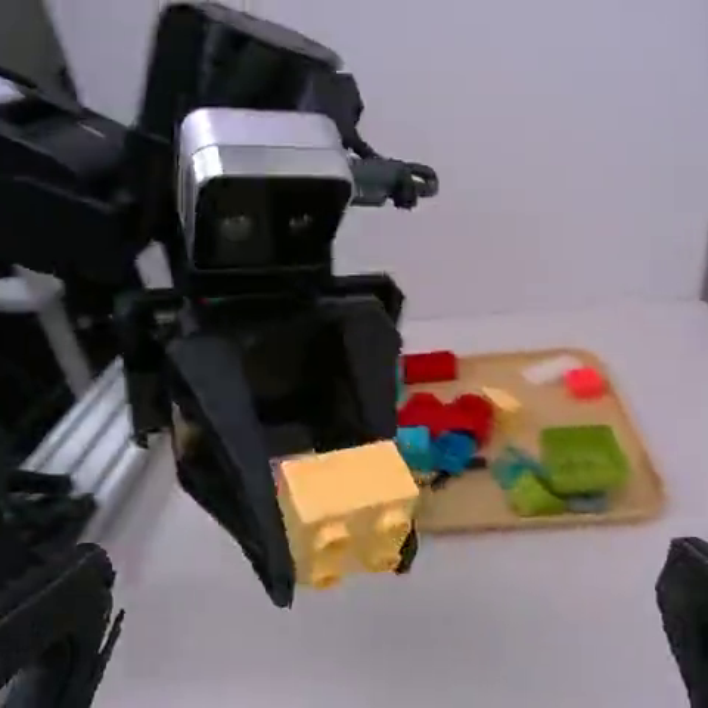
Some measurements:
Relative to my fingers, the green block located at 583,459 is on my right.
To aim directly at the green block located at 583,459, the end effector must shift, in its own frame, down.
